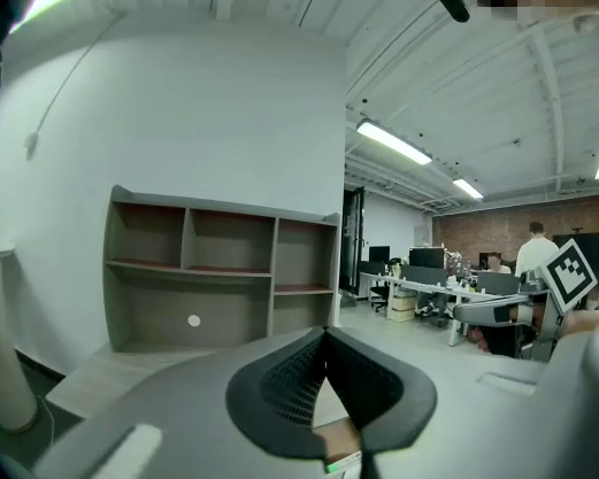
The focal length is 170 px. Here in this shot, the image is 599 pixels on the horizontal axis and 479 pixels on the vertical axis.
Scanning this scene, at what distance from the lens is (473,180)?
8.256ft

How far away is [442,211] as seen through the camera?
4.119 metres

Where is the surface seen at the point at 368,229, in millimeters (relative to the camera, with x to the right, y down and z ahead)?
(1614, -249, 3846)

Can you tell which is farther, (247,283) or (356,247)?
(356,247)

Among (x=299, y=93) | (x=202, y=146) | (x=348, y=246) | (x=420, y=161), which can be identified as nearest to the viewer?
(x=202, y=146)

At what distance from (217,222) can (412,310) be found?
329.9 cm

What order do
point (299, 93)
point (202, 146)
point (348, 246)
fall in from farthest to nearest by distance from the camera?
point (348, 246), point (299, 93), point (202, 146)

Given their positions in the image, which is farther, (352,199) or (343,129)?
(352,199)

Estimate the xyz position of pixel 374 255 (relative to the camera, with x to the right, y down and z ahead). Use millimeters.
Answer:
(1542, 336, 3357)

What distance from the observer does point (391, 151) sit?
2.404 m

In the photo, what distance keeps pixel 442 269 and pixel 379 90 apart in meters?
2.333

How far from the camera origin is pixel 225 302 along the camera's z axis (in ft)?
2.186

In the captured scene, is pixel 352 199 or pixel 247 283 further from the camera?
pixel 352 199

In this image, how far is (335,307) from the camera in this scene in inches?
27.57

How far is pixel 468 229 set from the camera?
134.72 inches

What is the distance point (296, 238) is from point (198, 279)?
1.435ft

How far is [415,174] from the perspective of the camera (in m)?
2.927

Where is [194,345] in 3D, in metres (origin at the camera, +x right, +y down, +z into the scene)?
(-0.437, 0.424, 0.597)

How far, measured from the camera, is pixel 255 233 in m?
0.720

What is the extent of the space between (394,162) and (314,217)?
283.0cm

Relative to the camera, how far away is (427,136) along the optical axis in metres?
1.848

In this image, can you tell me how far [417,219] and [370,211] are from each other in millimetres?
1842

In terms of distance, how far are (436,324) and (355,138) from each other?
327.7cm
